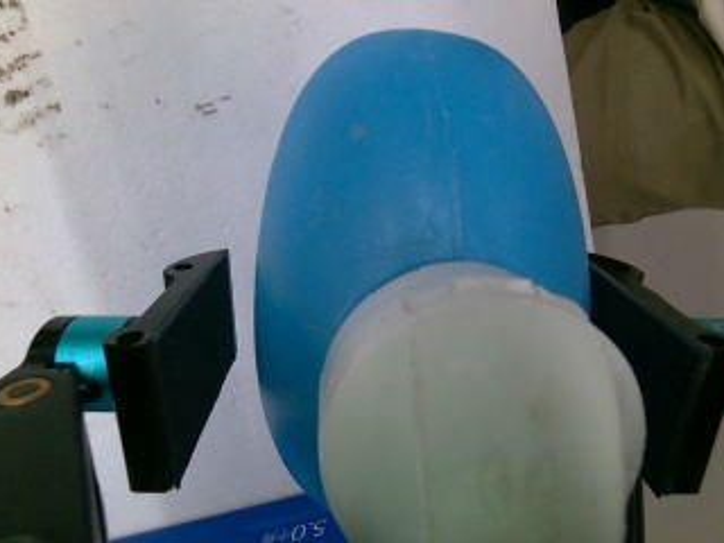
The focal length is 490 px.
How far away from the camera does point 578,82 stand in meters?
0.36

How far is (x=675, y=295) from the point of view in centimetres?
99.7

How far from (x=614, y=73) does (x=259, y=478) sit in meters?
0.36

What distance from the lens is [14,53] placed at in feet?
0.67

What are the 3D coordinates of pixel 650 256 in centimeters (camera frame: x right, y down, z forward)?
(56.8, -2.9, 97.3)

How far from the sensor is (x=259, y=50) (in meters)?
0.21

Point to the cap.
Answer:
(480, 412)

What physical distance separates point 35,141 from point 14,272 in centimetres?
6.1

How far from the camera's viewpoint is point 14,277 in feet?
0.73

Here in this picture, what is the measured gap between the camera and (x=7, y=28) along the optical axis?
20.1cm

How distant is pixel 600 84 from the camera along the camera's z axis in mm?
359

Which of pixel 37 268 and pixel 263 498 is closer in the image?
pixel 37 268

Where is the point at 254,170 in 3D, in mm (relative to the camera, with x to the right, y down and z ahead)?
(-49, -46, 223)

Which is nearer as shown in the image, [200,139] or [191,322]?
[191,322]

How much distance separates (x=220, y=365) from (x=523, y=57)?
0.20m

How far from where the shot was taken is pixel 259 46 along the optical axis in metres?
0.21

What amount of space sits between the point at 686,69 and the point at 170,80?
13.46 inches

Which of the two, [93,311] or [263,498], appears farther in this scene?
[263,498]
